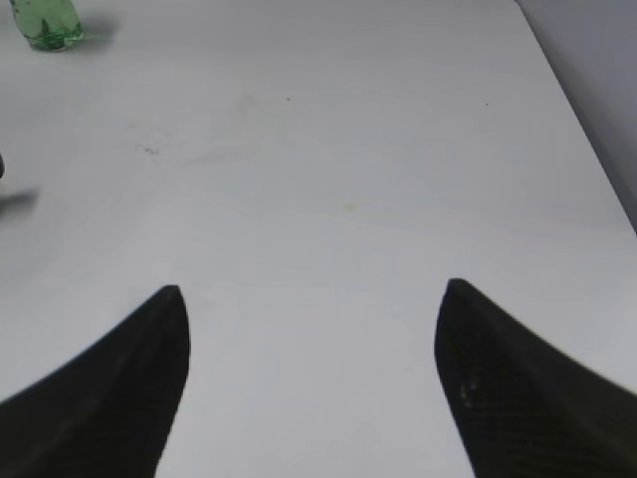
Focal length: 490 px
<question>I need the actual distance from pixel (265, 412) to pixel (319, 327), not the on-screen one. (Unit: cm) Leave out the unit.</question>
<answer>6.6</answer>
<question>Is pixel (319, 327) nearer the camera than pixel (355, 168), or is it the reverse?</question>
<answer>pixel (319, 327)</answer>
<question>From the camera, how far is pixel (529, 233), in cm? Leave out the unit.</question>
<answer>39.1</answer>
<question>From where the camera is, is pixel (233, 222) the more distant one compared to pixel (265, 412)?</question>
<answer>Yes.</answer>
